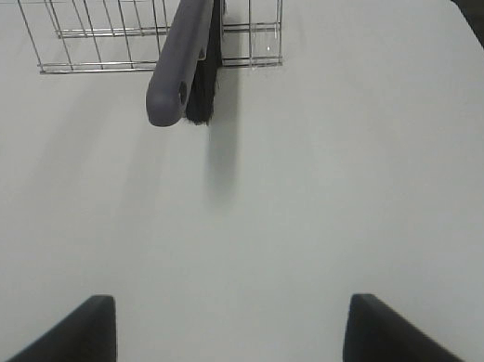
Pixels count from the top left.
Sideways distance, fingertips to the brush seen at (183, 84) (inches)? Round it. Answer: 1 in left
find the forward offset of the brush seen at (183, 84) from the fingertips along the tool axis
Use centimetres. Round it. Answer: 26 cm
